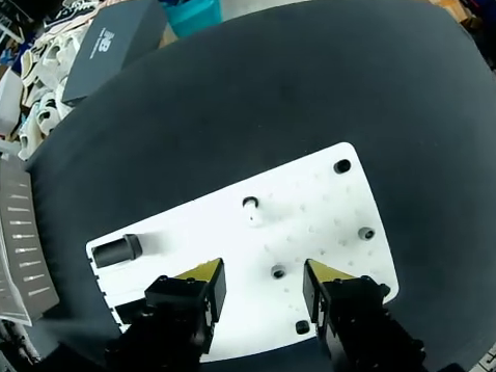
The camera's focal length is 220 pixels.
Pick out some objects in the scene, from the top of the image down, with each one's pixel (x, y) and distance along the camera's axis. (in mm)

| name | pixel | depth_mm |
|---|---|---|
| cardboard box | [169, 36] | 610 |
| white perforated board | [320, 206] | 175 |
| small white cylinder | [251, 212] | 175 |
| black cylinder | [128, 247] | 154 |

